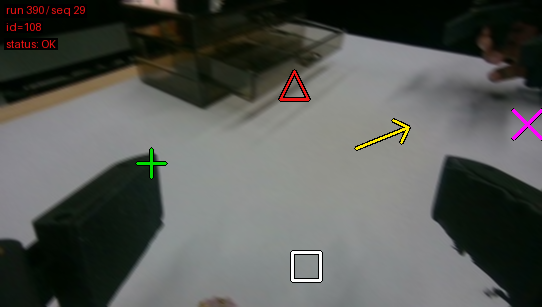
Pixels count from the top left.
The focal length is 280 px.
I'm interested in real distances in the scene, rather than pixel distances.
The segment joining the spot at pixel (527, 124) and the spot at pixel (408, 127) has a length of 148 mm.
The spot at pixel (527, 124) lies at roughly 331 mm from the camera.
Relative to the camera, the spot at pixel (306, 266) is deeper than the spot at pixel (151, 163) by 103 mm.
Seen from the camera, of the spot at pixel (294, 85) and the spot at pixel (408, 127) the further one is the spot at pixel (294, 85).
